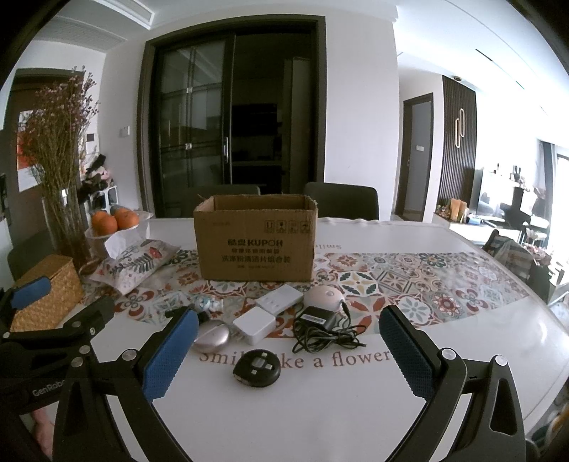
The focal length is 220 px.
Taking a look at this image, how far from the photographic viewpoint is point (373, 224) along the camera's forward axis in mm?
803

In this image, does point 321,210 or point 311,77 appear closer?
point 321,210

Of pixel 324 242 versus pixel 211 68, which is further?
pixel 211 68

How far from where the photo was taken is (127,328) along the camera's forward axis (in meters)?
0.290

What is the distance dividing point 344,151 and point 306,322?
1.489m

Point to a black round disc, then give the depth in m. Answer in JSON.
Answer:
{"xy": [257, 368], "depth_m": 0.232}

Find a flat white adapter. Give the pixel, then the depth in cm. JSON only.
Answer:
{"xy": [279, 297], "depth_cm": 37.7}

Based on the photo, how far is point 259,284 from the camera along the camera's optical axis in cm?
44.0

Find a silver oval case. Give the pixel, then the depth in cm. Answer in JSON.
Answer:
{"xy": [212, 336], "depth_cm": 27.3}

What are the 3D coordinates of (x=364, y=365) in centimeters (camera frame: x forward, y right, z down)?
(25.9, 10.7, 16.8)

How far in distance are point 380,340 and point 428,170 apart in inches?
122.97

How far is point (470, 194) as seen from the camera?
2.291m

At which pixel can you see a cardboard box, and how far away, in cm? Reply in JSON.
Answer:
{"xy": [255, 238], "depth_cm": 40.1}

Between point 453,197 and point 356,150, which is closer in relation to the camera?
point 356,150

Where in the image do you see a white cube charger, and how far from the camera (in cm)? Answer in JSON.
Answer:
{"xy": [254, 324], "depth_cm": 30.6}

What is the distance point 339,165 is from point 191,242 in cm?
128.2

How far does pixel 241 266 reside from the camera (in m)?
0.425

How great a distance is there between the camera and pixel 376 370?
249 millimetres

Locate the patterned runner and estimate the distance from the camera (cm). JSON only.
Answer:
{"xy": [409, 284], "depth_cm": 43.5}

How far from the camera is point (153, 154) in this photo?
5.108 ft

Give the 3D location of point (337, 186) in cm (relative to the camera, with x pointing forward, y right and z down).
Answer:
(100.4, 23.7, -28.0)

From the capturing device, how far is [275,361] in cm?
24.6

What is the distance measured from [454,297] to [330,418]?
0.383 m
